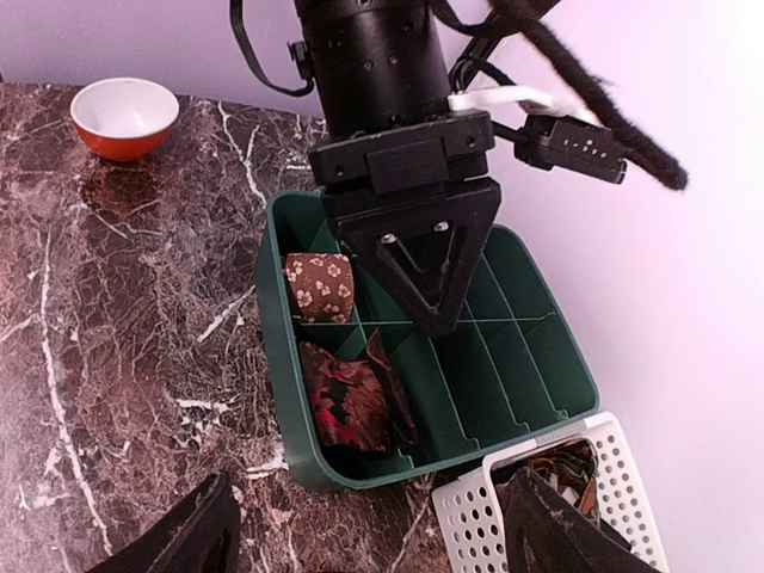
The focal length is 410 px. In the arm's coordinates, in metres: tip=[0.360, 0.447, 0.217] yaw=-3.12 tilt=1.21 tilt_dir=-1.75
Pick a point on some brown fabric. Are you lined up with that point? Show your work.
Brown fabric: pixel (322, 287)
Spot straight below the gripper: (234, 538)
Error right in the picture ≈ 0.024 m
Error up in the picture ≈ 0.173 m
Picture right, in the arm's axes = (cos(yaw), sin(yaw)) = (cos(-3.12), sin(-3.12)) = (-1.000, -0.022)
Picture up, in the arm's axes = (-sin(yaw), cos(yaw)) = (0.022, -1.000)
Move = error right × picture right + error up × picture up = 0.024 × (-1.000, -0.022) + 0.173 × (0.022, -1.000) = (-0.020, -0.174) m
Goal = tip + move = (0.360, 0.447) + (-0.020, -0.174) = (0.340, 0.273) m
Length of the move = √((-0.020)² + (-0.174)²) = 0.175 m
Lined up (within 0.02 m)? 0.175 ≥ 0.02, so no
